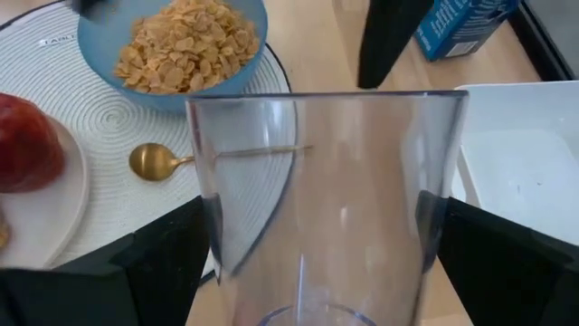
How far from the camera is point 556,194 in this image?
1.000ft

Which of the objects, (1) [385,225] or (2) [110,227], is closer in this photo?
(1) [385,225]

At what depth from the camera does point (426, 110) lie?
68mm

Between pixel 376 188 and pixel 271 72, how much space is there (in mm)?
290

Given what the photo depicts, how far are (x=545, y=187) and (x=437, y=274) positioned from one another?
159 millimetres

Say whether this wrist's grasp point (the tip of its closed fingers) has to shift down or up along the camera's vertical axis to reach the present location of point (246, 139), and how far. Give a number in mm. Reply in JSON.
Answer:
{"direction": "up", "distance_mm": 24}

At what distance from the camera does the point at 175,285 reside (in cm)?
7.8

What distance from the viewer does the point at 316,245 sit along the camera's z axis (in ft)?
0.244

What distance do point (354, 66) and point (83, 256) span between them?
34.6 cm

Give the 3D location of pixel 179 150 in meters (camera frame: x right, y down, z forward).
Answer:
(-0.110, -0.011, 0.296)

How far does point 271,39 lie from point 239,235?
333 mm

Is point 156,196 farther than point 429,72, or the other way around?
point 429,72

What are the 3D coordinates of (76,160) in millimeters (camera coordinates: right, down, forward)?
(-202, -1, 277)

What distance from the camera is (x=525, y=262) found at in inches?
2.53

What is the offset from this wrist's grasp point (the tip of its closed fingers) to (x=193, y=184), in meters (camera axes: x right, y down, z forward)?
(-0.102, 0.004, 0.174)

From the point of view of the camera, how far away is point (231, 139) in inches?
2.81

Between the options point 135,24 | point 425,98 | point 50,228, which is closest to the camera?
point 425,98

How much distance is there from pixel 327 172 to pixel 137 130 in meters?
0.287

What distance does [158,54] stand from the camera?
0.270 metres

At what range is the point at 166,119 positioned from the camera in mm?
308

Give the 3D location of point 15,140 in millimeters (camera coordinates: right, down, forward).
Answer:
(-202, -15, 215)

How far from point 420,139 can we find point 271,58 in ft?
0.991

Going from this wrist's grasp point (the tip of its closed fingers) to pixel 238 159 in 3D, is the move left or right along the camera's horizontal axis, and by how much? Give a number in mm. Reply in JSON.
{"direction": "left", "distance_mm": 23}

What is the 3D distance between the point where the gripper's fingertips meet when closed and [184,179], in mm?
208

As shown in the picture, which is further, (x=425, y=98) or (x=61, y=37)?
(x=61, y=37)

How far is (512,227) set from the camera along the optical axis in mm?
74

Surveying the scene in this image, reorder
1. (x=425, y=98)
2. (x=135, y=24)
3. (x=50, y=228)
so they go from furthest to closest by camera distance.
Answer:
(x=135, y=24)
(x=50, y=228)
(x=425, y=98)
